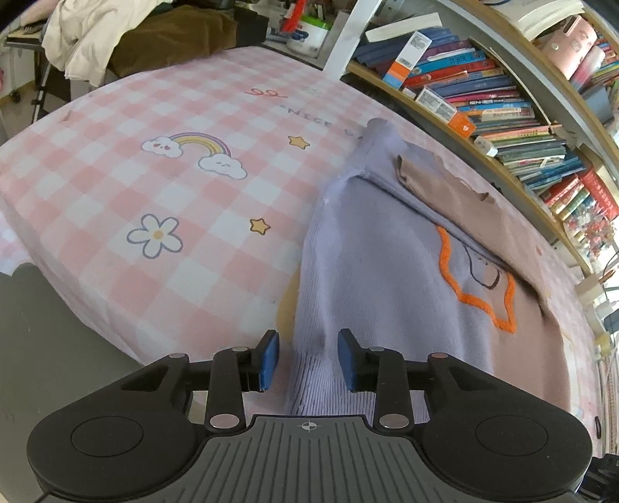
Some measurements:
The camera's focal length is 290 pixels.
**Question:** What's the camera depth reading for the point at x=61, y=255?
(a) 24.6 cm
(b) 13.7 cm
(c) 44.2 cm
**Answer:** (b) 13.7 cm

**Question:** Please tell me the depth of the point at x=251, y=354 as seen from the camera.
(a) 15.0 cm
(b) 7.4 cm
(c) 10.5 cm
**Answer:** (c) 10.5 cm

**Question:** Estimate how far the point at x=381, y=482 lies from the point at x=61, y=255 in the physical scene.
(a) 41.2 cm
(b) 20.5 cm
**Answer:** (b) 20.5 cm

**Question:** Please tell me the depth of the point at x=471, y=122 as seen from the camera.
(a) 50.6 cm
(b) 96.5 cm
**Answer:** (a) 50.6 cm

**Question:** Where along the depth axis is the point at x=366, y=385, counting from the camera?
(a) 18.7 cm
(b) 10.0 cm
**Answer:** (b) 10.0 cm

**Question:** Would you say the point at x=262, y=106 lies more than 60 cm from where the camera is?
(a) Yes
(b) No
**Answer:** (b) No

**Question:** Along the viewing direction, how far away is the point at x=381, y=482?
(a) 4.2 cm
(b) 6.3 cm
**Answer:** (a) 4.2 cm

